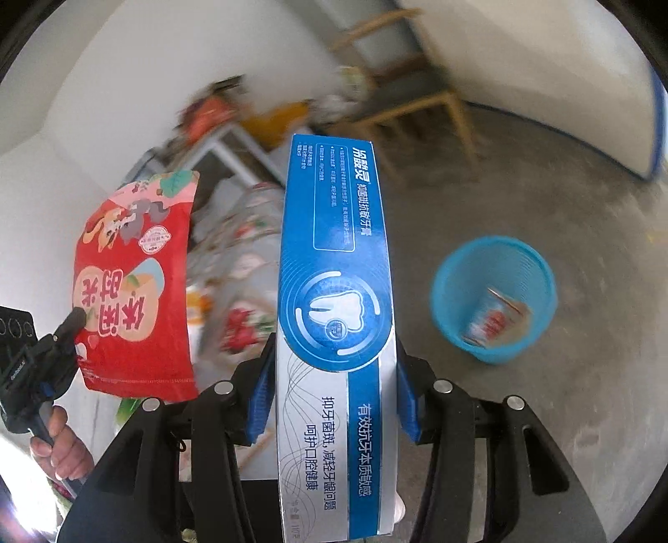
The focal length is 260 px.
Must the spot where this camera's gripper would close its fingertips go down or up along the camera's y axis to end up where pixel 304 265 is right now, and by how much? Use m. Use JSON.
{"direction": "up", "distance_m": 0.041}

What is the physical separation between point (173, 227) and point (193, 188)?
0.143 feet

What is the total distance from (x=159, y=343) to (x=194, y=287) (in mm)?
459

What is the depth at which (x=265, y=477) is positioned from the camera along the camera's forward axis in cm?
18.2

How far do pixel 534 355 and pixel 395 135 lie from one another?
144.0 centimetres

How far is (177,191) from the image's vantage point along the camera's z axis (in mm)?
200

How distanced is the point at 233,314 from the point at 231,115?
1141 millimetres

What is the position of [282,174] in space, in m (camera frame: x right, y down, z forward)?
(-0.342, -0.725, 1.712)

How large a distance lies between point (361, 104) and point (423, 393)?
1.09 metres

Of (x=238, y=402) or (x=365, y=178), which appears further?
(x=365, y=178)

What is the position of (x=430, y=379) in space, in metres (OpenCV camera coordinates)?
(0.034, 0.036, 0.079)

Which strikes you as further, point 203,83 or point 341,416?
point 203,83

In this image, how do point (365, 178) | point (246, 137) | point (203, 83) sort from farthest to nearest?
point (203, 83), point (246, 137), point (365, 178)

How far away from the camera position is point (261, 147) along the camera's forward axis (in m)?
1.70

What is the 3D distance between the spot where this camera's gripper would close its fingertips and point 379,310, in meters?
0.04

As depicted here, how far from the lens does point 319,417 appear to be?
0.08 metres

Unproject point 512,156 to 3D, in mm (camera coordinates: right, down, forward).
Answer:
(748, -493, 776)

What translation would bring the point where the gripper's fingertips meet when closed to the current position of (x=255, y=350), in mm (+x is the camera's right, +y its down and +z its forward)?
(-94, 55, 169)

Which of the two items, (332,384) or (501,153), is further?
(501,153)

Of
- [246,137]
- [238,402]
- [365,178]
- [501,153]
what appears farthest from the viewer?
[246,137]

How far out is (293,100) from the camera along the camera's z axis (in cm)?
180.8

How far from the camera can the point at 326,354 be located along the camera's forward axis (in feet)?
0.29

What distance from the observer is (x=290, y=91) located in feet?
5.75

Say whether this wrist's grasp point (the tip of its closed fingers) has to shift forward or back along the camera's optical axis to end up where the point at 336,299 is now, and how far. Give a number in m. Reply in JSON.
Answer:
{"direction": "back", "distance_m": 0.034}

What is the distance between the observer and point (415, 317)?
715 millimetres

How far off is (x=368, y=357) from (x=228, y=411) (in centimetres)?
5.2

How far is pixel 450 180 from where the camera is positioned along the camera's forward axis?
92.1 cm
